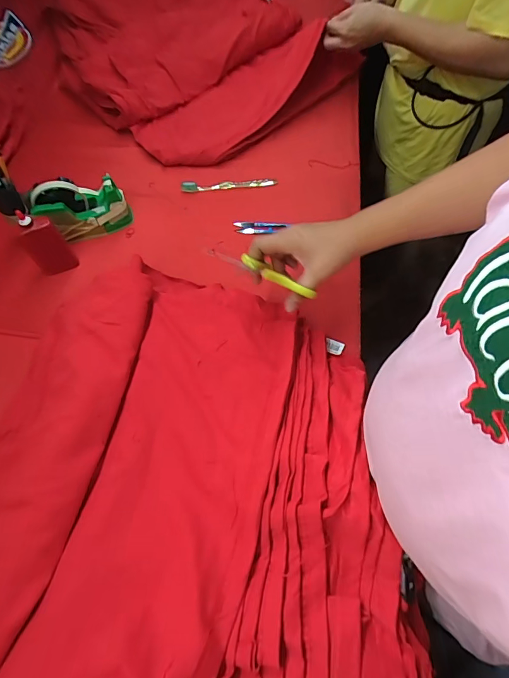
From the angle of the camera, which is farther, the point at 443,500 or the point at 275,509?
the point at 275,509

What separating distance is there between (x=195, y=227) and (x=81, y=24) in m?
0.608

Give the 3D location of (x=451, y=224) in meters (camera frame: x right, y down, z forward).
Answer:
(0.231, -0.134, 0.429)

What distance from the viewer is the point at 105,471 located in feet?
1.395

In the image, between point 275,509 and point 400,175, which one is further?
point 400,175

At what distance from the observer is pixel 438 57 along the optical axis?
67.8 centimetres

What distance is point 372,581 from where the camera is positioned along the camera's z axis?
1.304ft

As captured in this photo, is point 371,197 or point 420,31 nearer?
point 420,31

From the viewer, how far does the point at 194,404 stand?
457 mm

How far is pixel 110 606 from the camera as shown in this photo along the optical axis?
358mm

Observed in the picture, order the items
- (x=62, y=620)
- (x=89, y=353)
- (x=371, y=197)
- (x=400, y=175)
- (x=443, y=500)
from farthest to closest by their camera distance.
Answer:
1. (x=371, y=197)
2. (x=400, y=175)
3. (x=89, y=353)
4. (x=62, y=620)
5. (x=443, y=500)

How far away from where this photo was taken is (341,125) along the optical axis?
79.7 cm

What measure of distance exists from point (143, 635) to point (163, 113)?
86.6cm

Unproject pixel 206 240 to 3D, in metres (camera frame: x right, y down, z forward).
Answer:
(-0.084, -0.175, 0.649)

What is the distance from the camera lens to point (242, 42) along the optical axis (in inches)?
32.48

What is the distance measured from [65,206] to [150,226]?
0.137 m

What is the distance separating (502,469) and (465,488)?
0.119ft

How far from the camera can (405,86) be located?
0.817m

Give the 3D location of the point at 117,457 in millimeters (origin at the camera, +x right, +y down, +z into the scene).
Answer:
(-161, 140, 431)

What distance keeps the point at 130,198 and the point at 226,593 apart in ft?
2.097

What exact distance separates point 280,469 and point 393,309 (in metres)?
1.382

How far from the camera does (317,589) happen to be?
38.4cm

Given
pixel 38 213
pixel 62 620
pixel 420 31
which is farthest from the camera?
pixel 420 31
